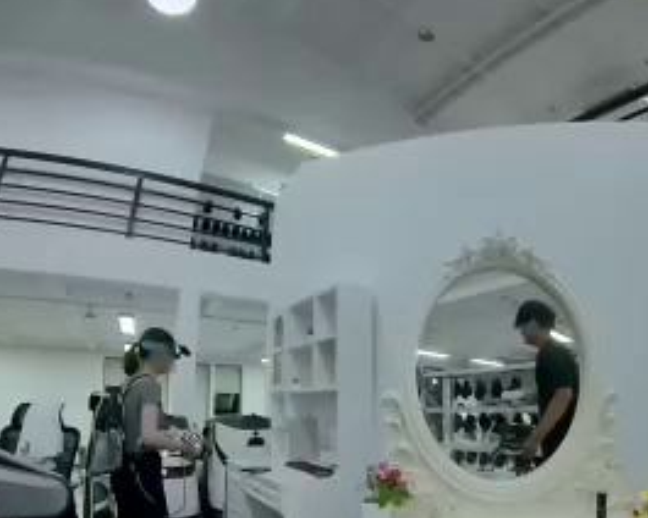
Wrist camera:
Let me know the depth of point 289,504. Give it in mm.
About 1589 mm.
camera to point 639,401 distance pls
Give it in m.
I'd estimate 0.737 m.
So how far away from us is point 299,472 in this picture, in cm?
Approximately 190.6 cm.
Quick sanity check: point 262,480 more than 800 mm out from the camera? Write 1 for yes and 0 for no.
1
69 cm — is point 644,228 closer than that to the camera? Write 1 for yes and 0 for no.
0
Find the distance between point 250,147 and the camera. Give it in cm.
Somewhere near 579.9 cm.
